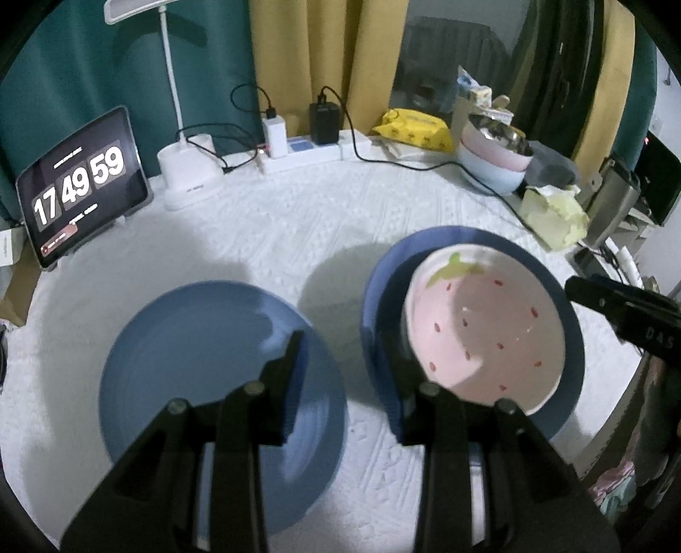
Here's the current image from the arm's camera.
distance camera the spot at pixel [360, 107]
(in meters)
0.394 m
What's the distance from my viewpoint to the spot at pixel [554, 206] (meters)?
0.256 m
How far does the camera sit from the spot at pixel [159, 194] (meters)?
0.338 m
